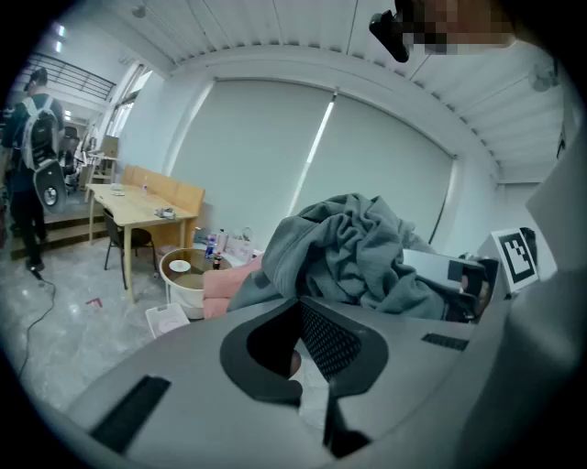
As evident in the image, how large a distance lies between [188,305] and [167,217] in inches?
26.37

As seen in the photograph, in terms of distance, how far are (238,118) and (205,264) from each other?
61.09 inches

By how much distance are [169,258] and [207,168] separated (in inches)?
40.49

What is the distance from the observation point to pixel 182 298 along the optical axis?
750mm

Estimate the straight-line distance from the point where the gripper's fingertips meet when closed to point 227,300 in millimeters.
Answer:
852

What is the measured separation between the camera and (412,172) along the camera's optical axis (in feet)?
3.973

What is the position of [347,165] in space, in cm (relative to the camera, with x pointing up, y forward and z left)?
(66.8, 125.6, -51.9)

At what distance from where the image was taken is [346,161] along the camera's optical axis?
49.22 inches

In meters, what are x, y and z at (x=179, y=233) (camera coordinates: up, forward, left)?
(-0.009, 1.129, 1.133)

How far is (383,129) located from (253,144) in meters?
1.412

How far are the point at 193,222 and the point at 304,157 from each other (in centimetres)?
129.7

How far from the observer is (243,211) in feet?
4.671

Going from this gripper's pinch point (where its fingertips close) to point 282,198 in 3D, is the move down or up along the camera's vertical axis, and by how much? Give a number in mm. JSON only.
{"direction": "up", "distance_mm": 397}

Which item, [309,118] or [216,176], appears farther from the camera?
[216,176]

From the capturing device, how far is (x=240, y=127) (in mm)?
1230

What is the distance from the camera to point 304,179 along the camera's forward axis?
1313mm

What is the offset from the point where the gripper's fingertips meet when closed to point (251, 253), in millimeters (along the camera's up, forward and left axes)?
(-174, 1335, 473)

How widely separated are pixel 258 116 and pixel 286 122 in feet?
1.056

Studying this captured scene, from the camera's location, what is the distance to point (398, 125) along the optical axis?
3.655ft

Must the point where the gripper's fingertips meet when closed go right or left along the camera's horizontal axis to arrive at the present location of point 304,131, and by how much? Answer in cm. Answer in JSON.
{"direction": "right", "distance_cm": 8.4}

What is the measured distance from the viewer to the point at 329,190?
4.317ft

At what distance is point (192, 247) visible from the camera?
126.7cm

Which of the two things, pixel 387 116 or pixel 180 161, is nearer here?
pixel 387 116

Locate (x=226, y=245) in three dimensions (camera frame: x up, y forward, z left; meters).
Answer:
(-0.146, 1.377, 0.730)
